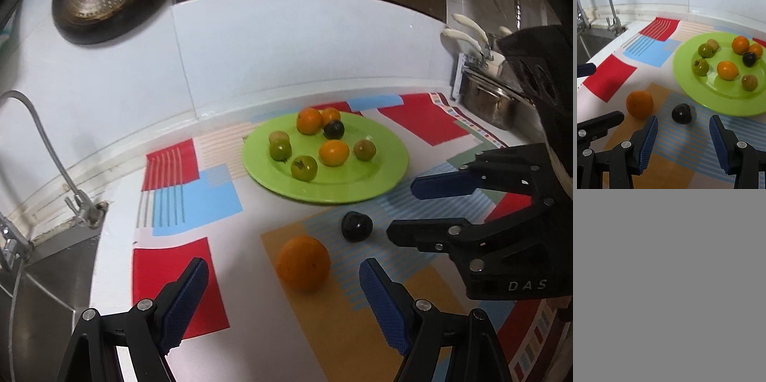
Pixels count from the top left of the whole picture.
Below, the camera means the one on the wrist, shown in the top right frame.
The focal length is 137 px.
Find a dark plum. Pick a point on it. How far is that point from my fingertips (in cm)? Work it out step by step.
Where the fingertips would meet: pixel (684, 119), depth ≈ 12.9 cm
Dark plum: pixel (681, 113), depth ≈ 17.2 cm
Forward = object depth − fingertip depth = 17.2 − 12.9 = 4.3 cm
Right of the fingertips ≈ -0.3 cm
Down from the fingertips ≈ 0.4 cm
Total distance = √(forward² + right² + down²) = √(4.3² + (-0.3)² + 0.4²) = 4.3 cm
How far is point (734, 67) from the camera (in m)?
0.210
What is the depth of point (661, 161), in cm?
14.8
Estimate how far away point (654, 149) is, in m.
0.159
